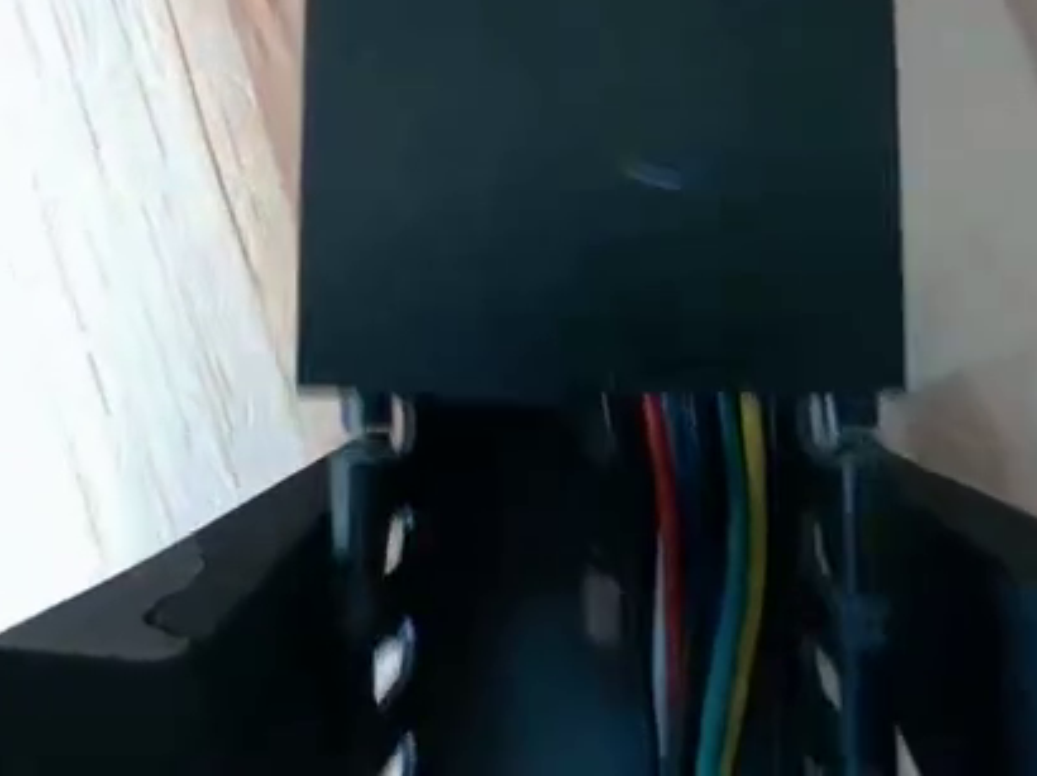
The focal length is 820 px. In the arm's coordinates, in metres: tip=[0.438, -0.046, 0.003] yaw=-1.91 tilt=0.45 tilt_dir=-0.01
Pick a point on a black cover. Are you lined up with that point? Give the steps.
Black cover: pixel (605, 195)
Where the gripper would land: (602, 466)
Offset right in the image ≈ 0.003 m
Offset up in the image ≈ 0.028 m
Image right, in the arm's axes = (cos(yaw), sin(yaw)) = (cos(-1.91), sin(-1.91)) = (-0.333, -0.943)
Image up, in the arm's axes = (-sin(yaw), cos(yaw)) = (0.943, -0.333)
Move = offset right × image right + offset up × image up = 0.003 × (-0.333, -0.943) + 0.028 × (0.943, -0.333) = (0.025, -0.012) m
Goal = tip + move = (0.438, -0.046) + (0.025, -0.012) = (0.463, -0.058) m
Length of the move = √(0.025² + (-0.012)²) = 0.028 m
Lined up (within 0.02 m)? 0.028 ≥ 0.02, so no
